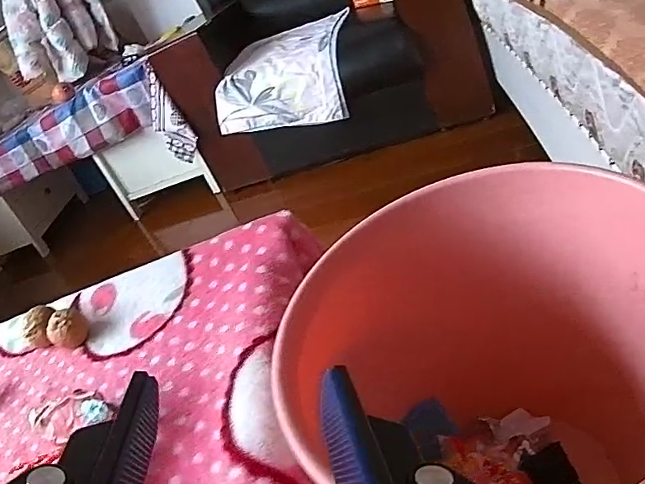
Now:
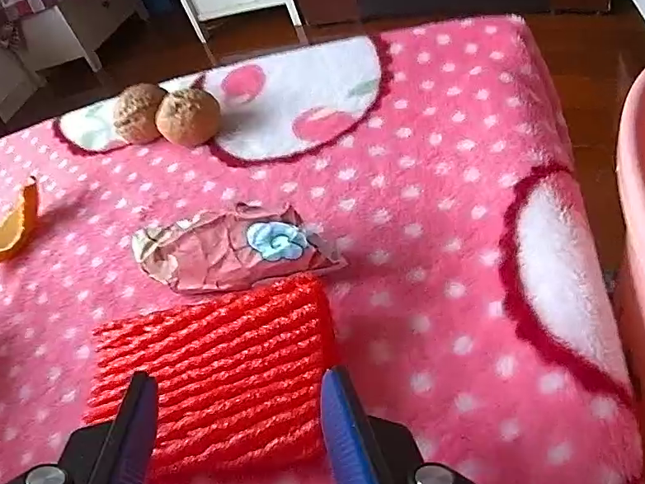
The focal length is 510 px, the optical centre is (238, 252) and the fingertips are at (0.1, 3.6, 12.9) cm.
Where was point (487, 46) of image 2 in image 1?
[257, 244]
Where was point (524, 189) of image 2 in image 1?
[244, 355]
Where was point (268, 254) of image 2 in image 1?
[91, 418]
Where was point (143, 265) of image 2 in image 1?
[37, 430]
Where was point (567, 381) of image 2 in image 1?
[240, 472]
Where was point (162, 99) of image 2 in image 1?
[48, 317]
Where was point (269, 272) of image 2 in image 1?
[87, 430]
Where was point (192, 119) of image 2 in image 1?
[67, 331]
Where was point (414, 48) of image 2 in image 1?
[209, 256]
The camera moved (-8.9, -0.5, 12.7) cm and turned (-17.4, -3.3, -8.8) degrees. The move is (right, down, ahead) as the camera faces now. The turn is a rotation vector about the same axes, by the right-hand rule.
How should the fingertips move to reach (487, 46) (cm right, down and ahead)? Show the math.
In image 1: (257, 244)
Lens distortion: too large to triangulate
Estimated depth ≈ 23.4 cm
Right of the camera ≈ 13.4 cm
Down from the camera ≈ -11.1 cm
From the fingertips = (right, down, depth) − fingertips = (13.4, -11.1, 23.4) − (0.1, 3.6, 12.9) = (13.3, -14.7, 10.5) cm
Between the fingers? no
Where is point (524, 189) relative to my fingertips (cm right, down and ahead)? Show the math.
In image 1: (244, 355)
Lens distortion: too large to triangulate
Estimated depth ≈ 16.9 cm
Right of the camera ≈ 10.7 cm
Down from the camera ≈ -2.4 cm
From the fingertips = (right, down, depth) − fingertips = (10.7, -2.4, 16.9) − (0.1, 3.6, 12.9) = (10.6, -6.0, 4.0) cm
Between the fingers? no
